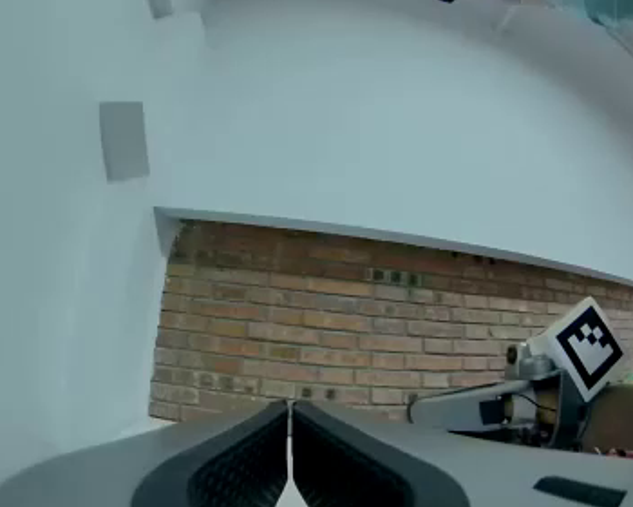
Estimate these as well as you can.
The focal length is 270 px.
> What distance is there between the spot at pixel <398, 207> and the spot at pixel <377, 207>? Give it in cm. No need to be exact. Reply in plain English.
About 8cm apart.
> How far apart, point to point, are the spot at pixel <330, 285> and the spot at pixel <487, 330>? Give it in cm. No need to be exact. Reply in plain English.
About 65cm.
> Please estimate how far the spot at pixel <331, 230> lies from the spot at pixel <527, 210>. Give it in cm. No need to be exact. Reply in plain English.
Straight line: 80cm.
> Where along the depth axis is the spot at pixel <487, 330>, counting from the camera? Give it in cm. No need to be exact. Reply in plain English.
Maybe 96cm.
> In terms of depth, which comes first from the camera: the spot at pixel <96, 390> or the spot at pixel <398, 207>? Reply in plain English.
That's the spot at pixel <96, 390>.
